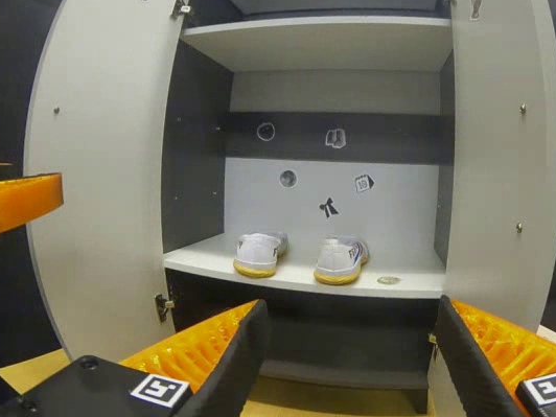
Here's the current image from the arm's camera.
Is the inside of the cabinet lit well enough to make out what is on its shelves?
Yes, the lighting is bright enough to see the shelves clearly.
Could you estimate how far point 182,93 is from the camera?
approximately 56.7 cm
What depth does the camera see point 440,216 at?
approximately 60.9 cm
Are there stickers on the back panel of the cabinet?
Yes, several small stickers are on the back panel.
Does the shoes near 338,260 appear deeper in the image than point 308,107? Answer yes or no.
no
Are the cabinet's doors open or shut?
The cabinet's doors are open.
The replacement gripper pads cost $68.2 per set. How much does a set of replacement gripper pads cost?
$68.2 per set
